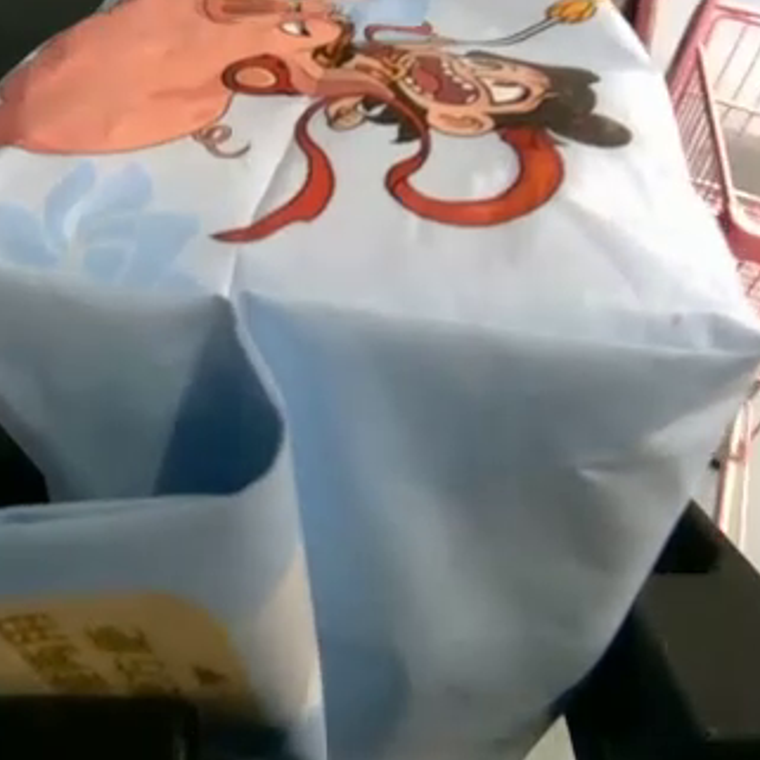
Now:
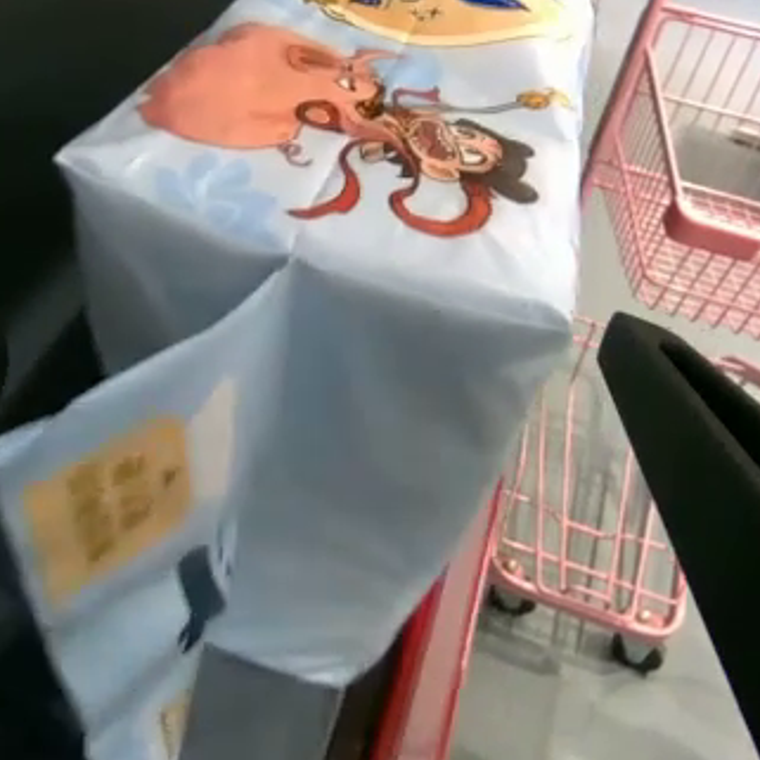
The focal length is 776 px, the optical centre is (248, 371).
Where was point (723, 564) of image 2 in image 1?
on the gripper
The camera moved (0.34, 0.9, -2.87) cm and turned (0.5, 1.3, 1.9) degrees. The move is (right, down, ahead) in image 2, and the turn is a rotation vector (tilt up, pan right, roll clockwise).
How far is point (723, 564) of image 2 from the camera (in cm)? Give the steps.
In image 1: it moves with the camera, so can't triangulate
Estimated depth ≈ 9.2 cm
